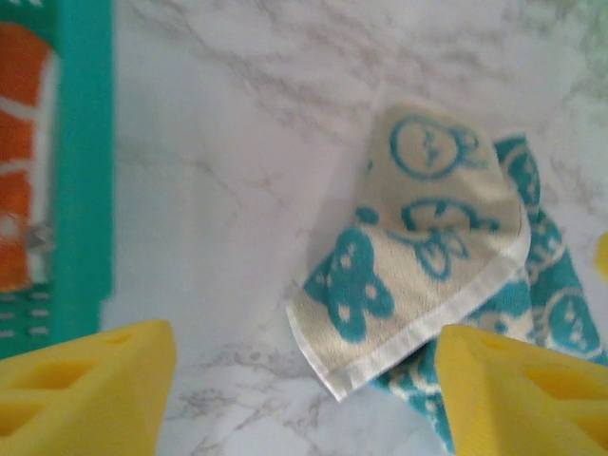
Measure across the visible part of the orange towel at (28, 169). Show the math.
Real size ≈ 13.5 cm
Edges: (28, 30), (28, 285)
Size in the image = 285 − 30 = 255 px
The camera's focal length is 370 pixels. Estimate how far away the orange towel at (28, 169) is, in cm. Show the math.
Distance from the camera = focal length × real size / size in the image = 370 × 13.5 / 255 = 19.6 cm
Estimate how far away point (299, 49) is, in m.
0.266
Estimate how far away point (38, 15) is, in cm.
21.2
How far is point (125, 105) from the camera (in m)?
0.228
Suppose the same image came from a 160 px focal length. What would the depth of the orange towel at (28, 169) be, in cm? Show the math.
Distance from the camera = focal length × real size / size in the image = 160 × 13.5 / 255 = 8.5 cm
